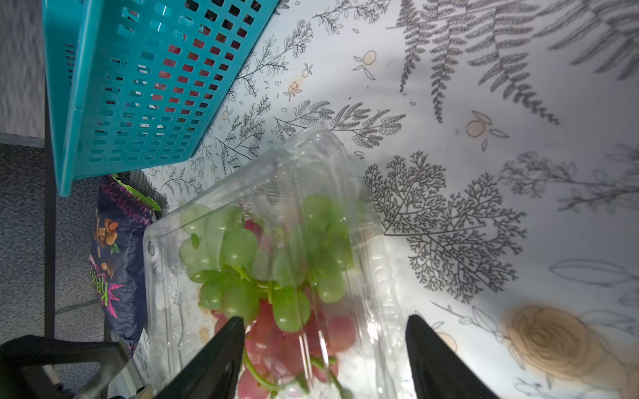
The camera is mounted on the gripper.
how far left-right is the teal basket at column 145, row 61 relative to the hand
Use cm. Round it. Answer: left by 13
Looking through the gripper camera, what's the vertical distance between the gripper's aim line and the teal basket at column 145, row 61 in cm? Round it. Answer: up by 10
would 30 cm of forward travel leave the gripper short of the teal basket at column 145, row 61 Answer: No
